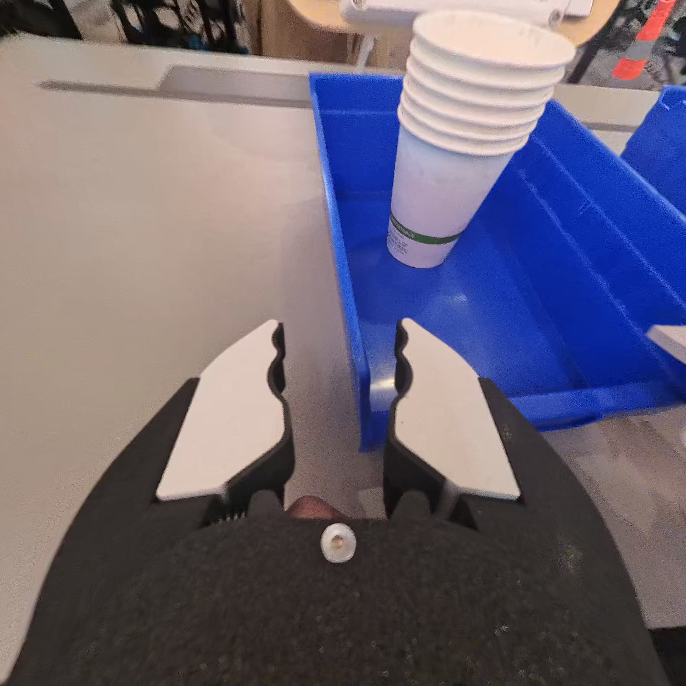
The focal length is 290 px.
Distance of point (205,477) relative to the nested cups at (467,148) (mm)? I get 211 millimetres.
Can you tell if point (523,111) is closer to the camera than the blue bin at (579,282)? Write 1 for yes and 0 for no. 1
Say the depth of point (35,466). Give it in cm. 17.2 centimetres.
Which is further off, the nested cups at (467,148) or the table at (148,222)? The table, it's more distant.
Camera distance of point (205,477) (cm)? 6.3 centimetres, roughly.
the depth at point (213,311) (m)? Approximately 0.237 metres.
